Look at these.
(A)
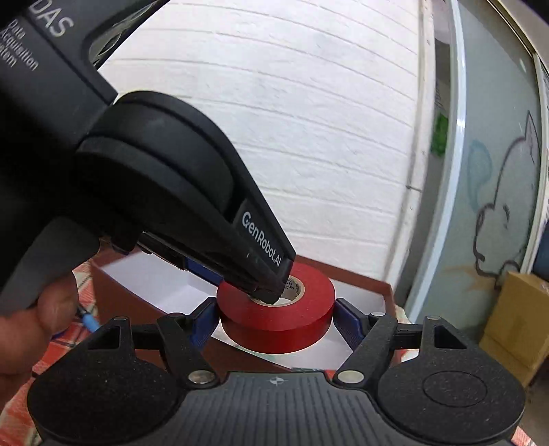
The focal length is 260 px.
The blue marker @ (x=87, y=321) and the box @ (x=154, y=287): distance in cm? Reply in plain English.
The segment joining the blue marker @ (x=87, y=321) and the box @ (x=154, y=287) has a length of 10.9 cm.
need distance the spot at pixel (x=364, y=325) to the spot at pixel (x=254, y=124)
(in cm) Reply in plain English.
In the real scene, the spot at pixel (x=364, y=325) and the spot at pixel (x=254, y=124) are separated by 45.9 cm, point to point.
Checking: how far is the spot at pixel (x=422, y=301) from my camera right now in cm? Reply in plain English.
Seen from the camera, the spot at pixel (x=422, y=301) lies at a depth of 67.1 cm.
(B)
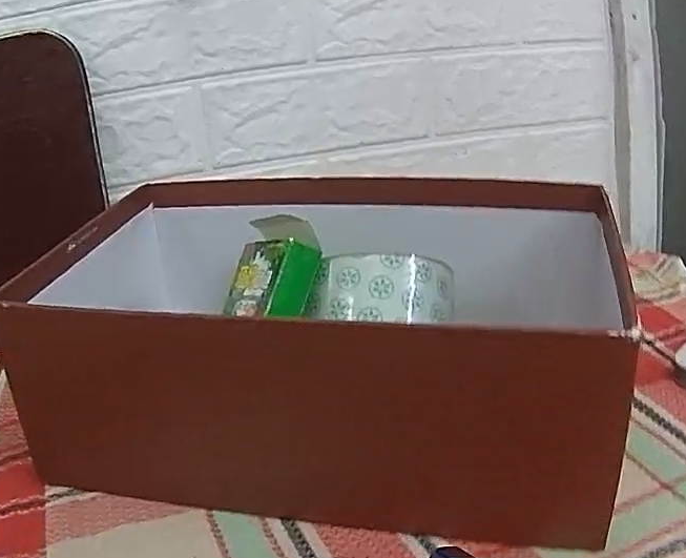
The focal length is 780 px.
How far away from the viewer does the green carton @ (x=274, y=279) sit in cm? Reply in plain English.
Measured from the camera, the green carton @ (x=274, y=279) is 38.9 cm away.
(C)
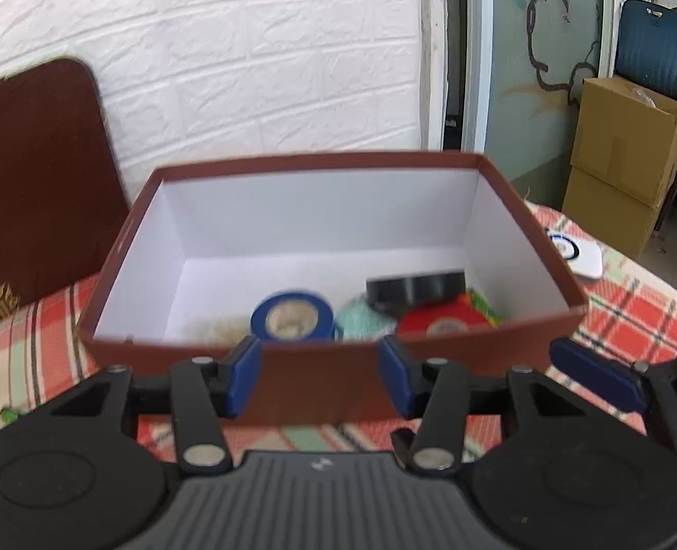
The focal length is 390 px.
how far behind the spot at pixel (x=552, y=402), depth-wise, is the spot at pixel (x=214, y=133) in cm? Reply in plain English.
Measured from the camera, the spot at pixel (x=214, y=133) sits behind the spot at pixel (x=552, y=402) by 34.3 cm.
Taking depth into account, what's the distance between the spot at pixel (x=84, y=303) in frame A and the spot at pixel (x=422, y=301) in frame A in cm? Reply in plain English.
The spot at pixel (x=422, y=301) in frame A lies at a distance from the spot at pixel (x=84, y=303) in frame A of about 82.3 cm.
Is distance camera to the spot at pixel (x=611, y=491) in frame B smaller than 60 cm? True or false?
True
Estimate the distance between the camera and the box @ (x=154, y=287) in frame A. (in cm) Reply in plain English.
The range from the camera to the box @ (x=154, y=287) in frame A is 31.8 cm.
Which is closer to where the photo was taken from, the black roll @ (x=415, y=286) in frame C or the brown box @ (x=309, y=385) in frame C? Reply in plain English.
Out of the black roll @ (x=415, y=286) in frame C and the brown box @ (x=309, y=385) in frame C, closest to the camera is the brown box.
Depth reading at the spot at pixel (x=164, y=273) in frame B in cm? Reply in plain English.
The spot at pixel (x=164, y=273) in frame B is at a depth of 51.0 cm.
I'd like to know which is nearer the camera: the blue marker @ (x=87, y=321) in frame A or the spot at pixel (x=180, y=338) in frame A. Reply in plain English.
Out of the blue marker @ (x=87, y=321) in frame A and the spot at pixel (x=180, y=338) in frame A, closest to the camera is the spot at pixel (x=180, y=338) in frame A.
